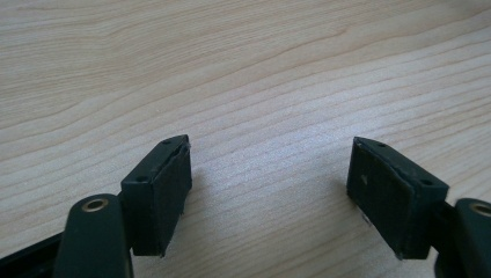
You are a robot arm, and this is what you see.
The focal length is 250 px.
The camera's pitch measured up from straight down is 29 degrees.
